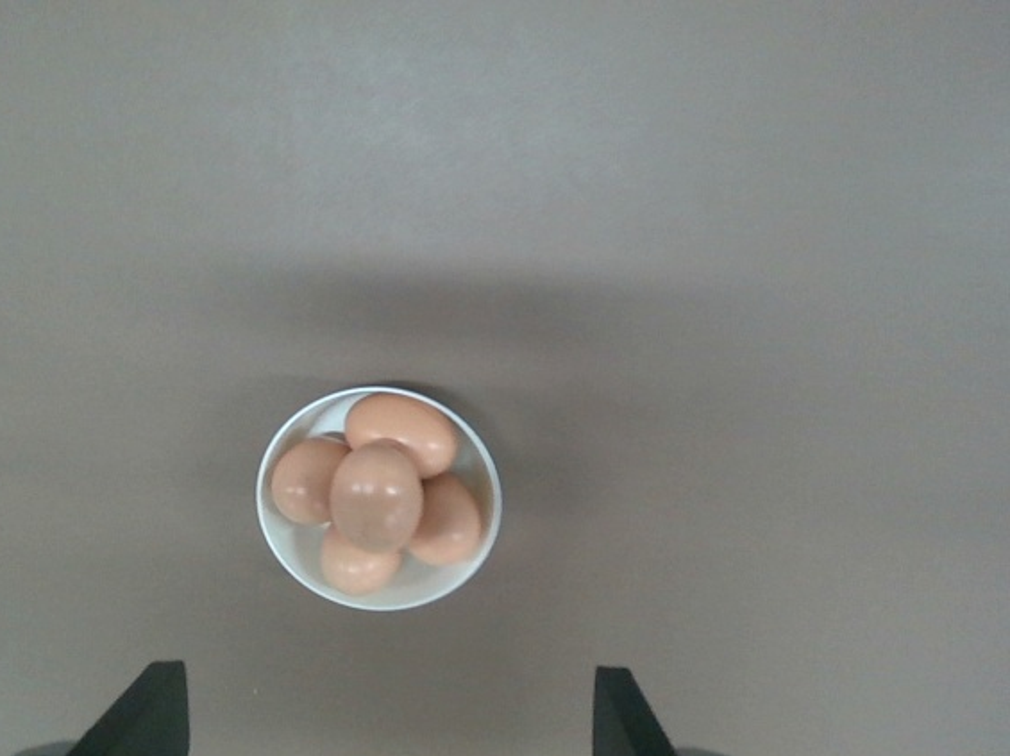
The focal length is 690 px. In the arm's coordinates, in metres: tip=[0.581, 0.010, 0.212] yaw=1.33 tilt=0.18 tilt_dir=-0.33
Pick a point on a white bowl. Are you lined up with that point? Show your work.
White bowl: pixel (297, 544)
Going straight down, the gripper lands at: (421, 451)
Offset right in the picture ≈ -0.064 m
Offset up in the picture ≈ -0.053 m
Picture right, in the arm's axes = (cos(yaw), sin(yaw)) = (cos(1.33), sin(1.33)) = (0.238, 0.971)
Picture up, in the arm's axes = (-sin(yaw), cos(yaw)) = (-0.971, 0.238)
Move = offset right * picture right + offset up * picture up = -0.064 * (0.238, 0.971) + (-0.053) * (-0.971, 0.238) = (0.036, -0.075) m
Target = tip + move = (0.581, 0.010) + (0.036, -0.075) = (0.617, -0.065) m
Distance to move = sqrt(0.036^2 + (-0.075)^2) = 0.083 m
Lined up (within 0.02 m)? 0.083 >= 0.02, so no
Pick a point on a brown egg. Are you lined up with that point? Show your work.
Brown egg: pixel (404, 420)
Going straight down, the gripper lands at: (421, 451)
Offset right in the picture ≈ -0.007 m
Offset up in the picture ≈ 0.015 m
Picture right, in the arm's axes = (cos(yaw), sin(yaw)) = (cos(1.33), sin(1.33)) = (0.238, 0.971)
Picture up, in the arm's axes = (-sin(yaw), cos(yaw)) = (-0.971, 0.238)
Move = offset right * picture right + offset up * picture up = -0.007 * (0.238, 0.971) + 0.015 * (-0.971, 0.238) = (-0.016, -0.003) m
Target = tip + move = (0.581, 0.010) + (-0.016, -0.003) = (0.565, 0.007) m
Distance to move = sqrt((-0.016)^2 + (-0.003)^2) = 0.016 m
Lined up (within 0.02 m)? 0.016 < 0.02, so yes
